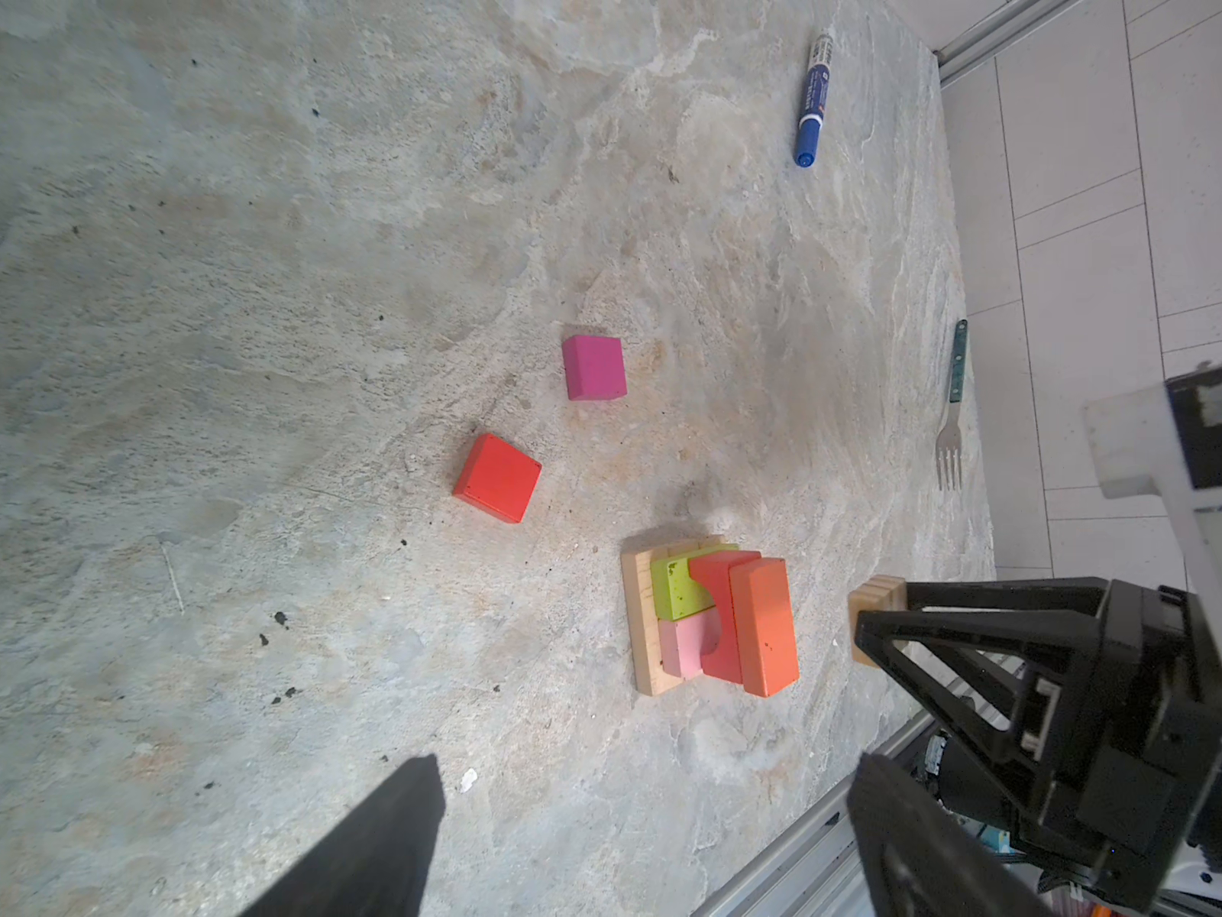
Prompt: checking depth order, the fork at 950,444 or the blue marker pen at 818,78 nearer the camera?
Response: The blue marker pen

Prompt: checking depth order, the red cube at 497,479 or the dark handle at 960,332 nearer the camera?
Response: The red cube

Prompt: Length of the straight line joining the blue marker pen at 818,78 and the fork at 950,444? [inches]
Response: 14.7 inches

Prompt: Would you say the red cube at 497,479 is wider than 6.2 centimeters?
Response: No

